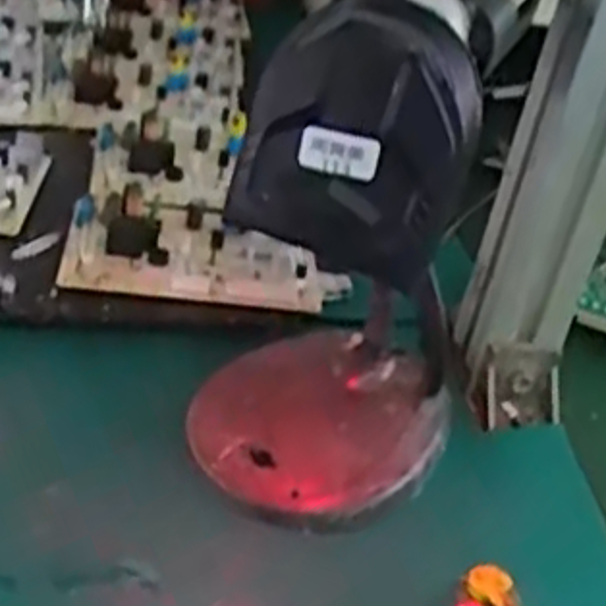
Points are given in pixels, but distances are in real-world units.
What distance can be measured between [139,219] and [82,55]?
243mm

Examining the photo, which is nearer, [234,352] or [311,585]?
[311,585]

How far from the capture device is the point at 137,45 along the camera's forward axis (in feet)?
2.82

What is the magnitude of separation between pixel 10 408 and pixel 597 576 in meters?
0.27

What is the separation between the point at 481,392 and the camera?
537 millimetres

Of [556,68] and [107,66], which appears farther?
[107,66]

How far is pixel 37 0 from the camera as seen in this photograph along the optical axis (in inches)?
35.03

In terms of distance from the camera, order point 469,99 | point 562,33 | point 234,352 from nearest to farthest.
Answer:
point 469,99
point 562,33
point 234,352

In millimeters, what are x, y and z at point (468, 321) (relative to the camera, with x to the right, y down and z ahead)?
(83, 9, 553)

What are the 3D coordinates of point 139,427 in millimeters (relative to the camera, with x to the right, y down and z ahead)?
(-74, 57, 483)

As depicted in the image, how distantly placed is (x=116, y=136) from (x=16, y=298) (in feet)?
0.66

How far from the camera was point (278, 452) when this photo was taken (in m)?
0.47

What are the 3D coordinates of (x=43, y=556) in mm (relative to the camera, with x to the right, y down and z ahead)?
(-103, 101, 417)

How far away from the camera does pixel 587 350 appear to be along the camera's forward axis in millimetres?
598

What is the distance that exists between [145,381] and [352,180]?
7.71 inches

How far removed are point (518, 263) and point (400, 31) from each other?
7.52 inches

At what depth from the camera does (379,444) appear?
1.563 feet

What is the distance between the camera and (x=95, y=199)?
0.62 metres

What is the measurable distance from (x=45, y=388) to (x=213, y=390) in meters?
0.08

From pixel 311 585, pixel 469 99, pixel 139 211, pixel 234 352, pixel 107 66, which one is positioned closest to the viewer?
pixel 469 99

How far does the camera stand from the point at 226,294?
1.870 ft

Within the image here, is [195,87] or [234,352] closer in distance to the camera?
[234,352]

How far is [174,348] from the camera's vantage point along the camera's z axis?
1.757 ft
